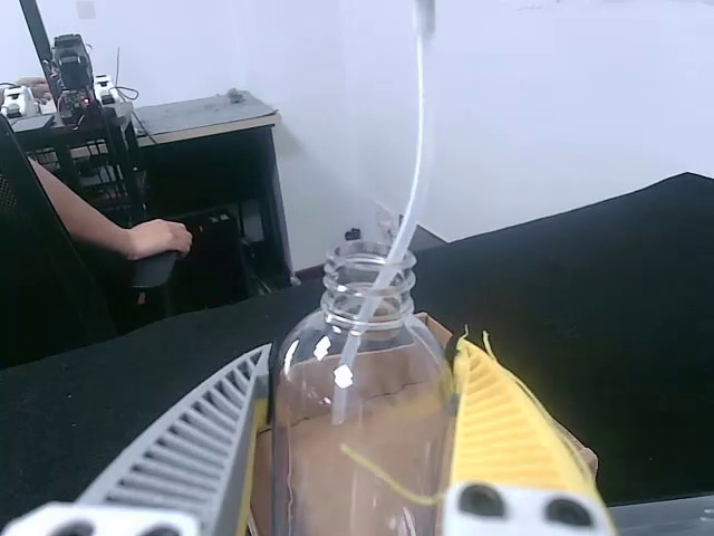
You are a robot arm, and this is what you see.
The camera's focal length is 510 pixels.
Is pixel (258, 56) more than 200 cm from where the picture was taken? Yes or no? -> no
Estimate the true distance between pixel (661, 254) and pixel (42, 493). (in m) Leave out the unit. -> 0.576
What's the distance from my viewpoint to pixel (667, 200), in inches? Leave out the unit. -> 24.6
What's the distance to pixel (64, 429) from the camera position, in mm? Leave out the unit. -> 383
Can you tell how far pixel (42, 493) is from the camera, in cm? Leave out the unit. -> 32.6
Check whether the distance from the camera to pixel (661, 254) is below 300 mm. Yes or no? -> no
